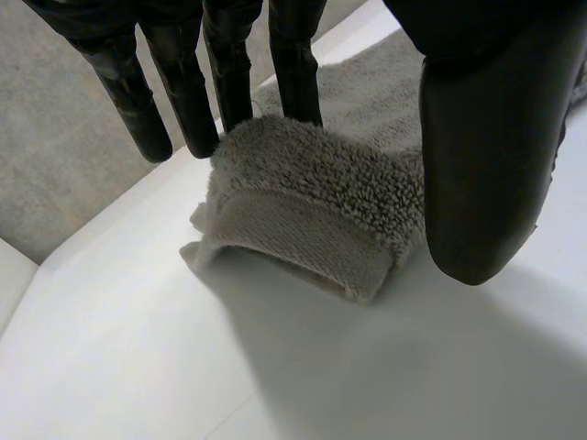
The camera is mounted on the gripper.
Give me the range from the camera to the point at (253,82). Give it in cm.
62.4
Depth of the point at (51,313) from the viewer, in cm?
34.8
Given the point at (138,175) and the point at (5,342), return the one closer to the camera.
point at (5,342)
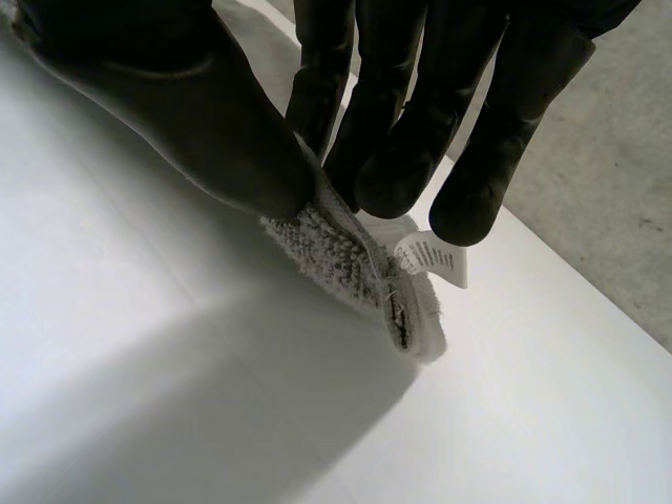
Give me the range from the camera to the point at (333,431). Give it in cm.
20.4
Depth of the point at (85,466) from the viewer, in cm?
14.7
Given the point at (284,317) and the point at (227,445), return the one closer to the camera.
point at (227,445)
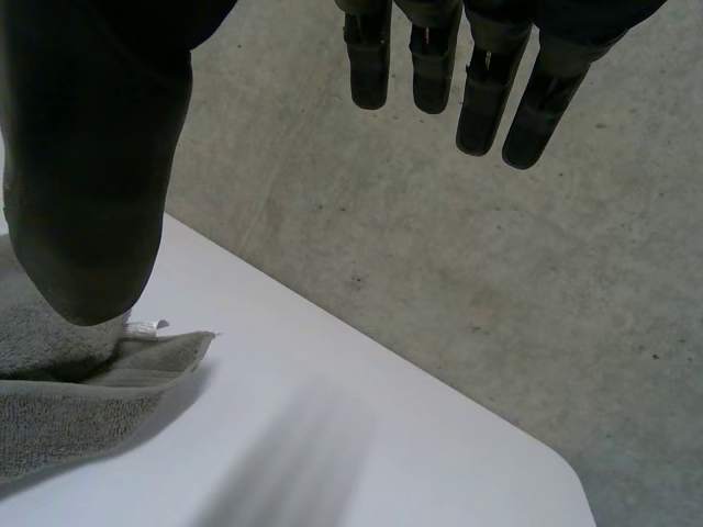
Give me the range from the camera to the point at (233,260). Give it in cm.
74.4
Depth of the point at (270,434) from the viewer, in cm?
43.0
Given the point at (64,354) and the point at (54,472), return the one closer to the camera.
point at (54,472)
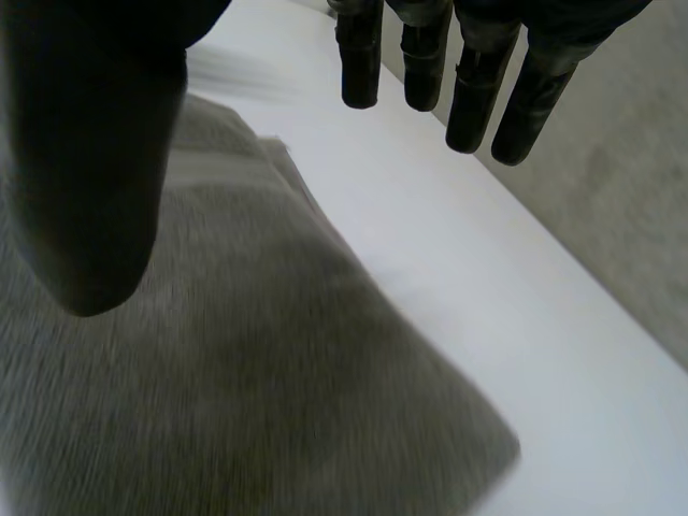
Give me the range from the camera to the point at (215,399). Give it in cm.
20.5
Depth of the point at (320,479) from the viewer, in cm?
20.0
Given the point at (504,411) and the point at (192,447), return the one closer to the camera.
point at (192,447)
